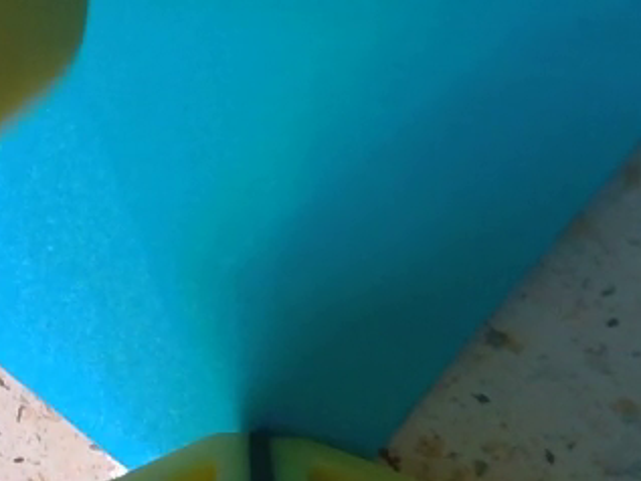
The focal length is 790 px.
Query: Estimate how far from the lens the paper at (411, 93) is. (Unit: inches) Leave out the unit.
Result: 2.7
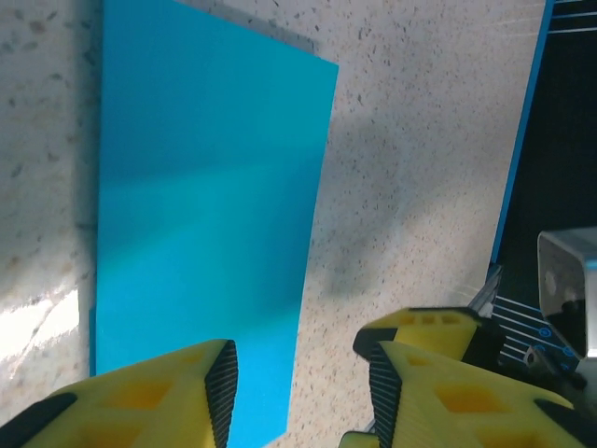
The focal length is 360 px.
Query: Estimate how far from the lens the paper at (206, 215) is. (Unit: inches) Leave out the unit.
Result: 5.4
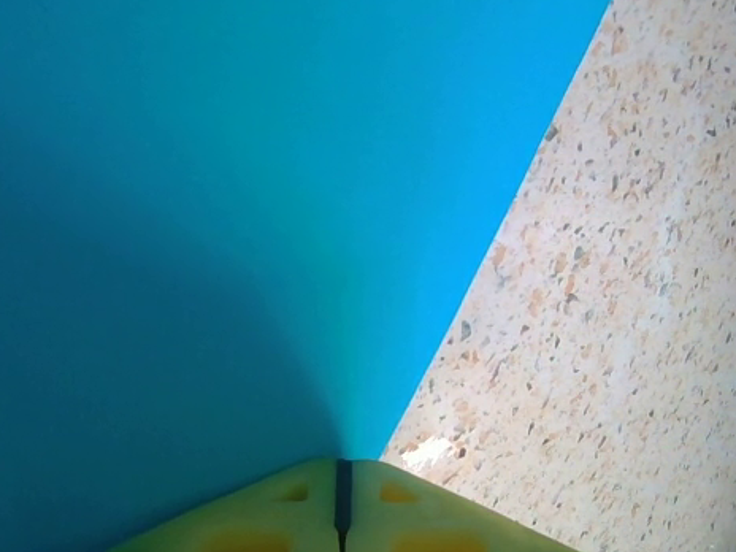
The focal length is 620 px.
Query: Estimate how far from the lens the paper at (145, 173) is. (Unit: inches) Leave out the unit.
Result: 2.4
